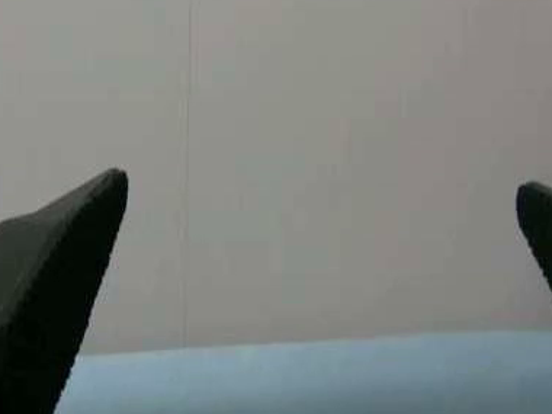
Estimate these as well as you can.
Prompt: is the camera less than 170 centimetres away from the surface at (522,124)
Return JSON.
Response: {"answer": true}

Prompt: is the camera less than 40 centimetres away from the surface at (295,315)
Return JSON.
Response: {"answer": false}

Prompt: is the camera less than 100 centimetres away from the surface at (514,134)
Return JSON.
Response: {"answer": true}

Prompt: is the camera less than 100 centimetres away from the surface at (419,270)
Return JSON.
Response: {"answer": true}

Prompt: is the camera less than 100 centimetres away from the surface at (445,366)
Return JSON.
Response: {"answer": true}

